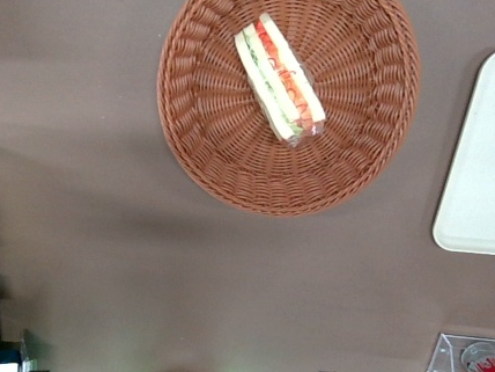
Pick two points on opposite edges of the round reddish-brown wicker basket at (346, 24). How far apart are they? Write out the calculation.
Real size ≈ 29.0 cm
Edge pixels: (157, 82), (418, 82)
Apparent size = 418 - 157 = 261 px
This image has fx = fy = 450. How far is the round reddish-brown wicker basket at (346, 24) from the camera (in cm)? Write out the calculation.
Depth = focal length × real size / apparent size = 450 × 29.0 / 261 = 50.0 cm
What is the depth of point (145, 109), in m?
0.57
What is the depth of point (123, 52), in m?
0.55
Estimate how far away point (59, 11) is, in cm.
53.2
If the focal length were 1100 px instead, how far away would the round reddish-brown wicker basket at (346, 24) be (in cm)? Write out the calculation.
Depth = focal length × real size / apparent size = 1100 × 29.0 / 261 = 122.2 cm
